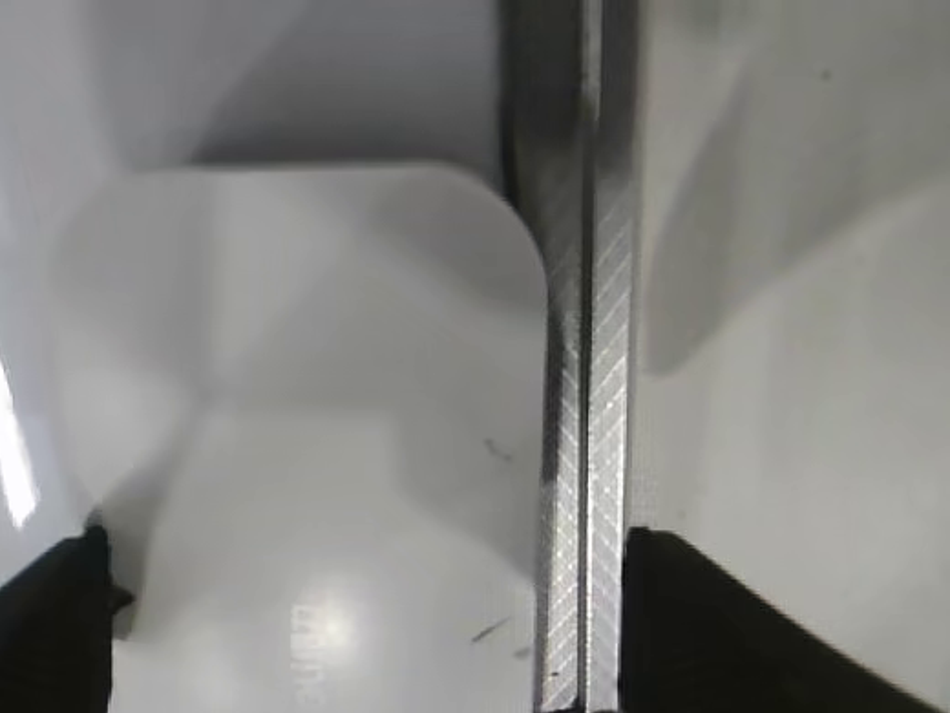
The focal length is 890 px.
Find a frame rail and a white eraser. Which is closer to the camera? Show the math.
Frame rail: pixel (609, 366), depth ≈ 14.3 cm
White eraser: pixel (331, 514), depth ≈ 11.7 cm
Compare the depths: 11.7 < 14.3
Closer to the camera: white eraser
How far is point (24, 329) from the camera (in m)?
0.151
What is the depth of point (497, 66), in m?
0.124
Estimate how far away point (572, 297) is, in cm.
13.7
